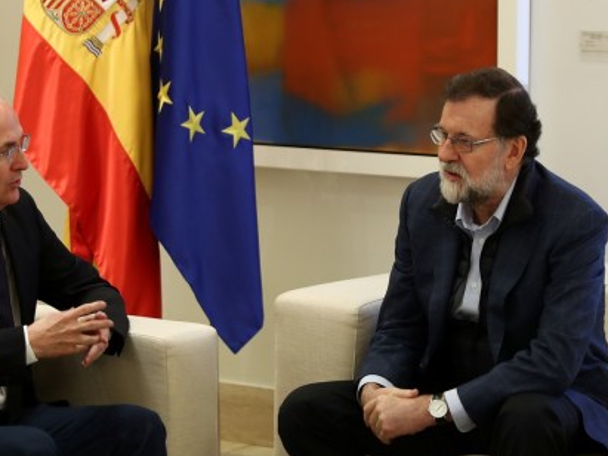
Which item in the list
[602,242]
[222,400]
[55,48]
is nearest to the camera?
[602,242]

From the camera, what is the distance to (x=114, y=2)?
448cm

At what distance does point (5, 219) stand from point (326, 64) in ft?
5.56

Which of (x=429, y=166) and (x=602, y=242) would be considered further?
(x=429, y=166)

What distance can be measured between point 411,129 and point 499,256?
55.6 inches

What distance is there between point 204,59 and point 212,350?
1086 mm

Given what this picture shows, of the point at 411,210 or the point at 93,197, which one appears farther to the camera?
the point at 93,197

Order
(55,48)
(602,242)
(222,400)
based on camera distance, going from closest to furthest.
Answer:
1. (602,242)
2. (55,48)
3. (222,400)

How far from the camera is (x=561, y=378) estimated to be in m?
3.41

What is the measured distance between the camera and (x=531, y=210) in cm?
350

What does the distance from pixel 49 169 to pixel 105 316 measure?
1.06m

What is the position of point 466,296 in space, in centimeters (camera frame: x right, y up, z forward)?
(37, -16, 361)

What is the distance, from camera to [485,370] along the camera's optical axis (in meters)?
3.58

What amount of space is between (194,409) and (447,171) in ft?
2.66

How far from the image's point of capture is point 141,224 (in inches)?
179

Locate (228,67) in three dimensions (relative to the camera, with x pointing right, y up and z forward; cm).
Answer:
(-22, 46, 449)

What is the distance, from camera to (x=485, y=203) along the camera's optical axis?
11.7 ft

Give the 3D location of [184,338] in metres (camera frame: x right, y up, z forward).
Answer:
(-0.28, -0.25, 3.61)

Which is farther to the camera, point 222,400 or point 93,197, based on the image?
point 222,400

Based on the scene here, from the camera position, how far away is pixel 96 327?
351 cm

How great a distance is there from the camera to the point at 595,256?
3.47m

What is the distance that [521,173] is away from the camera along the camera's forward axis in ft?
11.7

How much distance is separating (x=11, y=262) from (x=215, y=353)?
0.53 metres
